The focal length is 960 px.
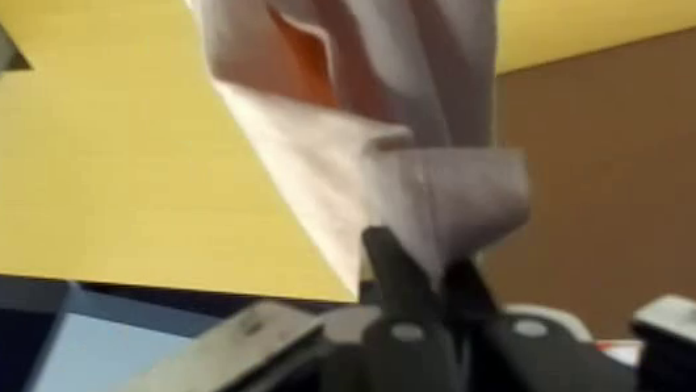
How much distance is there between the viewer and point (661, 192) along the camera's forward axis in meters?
0.680

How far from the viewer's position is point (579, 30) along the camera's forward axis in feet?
2.554

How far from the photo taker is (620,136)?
0.727 metres

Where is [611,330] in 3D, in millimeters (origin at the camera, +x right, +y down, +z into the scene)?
(166, 86, 632)

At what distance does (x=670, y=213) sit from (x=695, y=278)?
5.5 cm

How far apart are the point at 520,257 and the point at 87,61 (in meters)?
0.493

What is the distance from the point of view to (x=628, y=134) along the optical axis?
72.5 cm

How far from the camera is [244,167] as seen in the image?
1.043m

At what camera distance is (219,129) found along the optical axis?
3.258ft

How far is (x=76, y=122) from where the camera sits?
3.441 ft

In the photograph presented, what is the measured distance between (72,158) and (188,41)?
0.990ft

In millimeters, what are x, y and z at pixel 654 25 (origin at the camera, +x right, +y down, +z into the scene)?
(230, -129, 757)

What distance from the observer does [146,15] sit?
87.3 cm

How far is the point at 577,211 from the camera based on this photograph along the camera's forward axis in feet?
2.320

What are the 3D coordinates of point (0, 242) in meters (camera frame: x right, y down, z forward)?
(-0.505, 0.068, 1.358)
